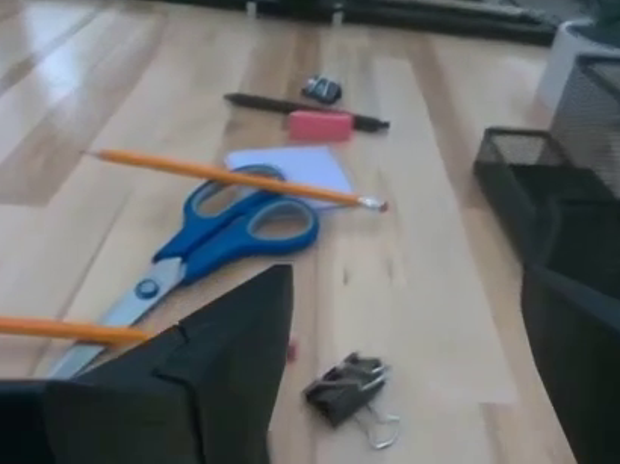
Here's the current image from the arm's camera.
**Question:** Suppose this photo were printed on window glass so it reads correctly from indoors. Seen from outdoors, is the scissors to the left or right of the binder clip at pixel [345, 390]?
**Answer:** Right.

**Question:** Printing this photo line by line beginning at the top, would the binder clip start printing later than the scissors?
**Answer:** Yes.

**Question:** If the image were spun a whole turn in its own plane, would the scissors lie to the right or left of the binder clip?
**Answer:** Left.

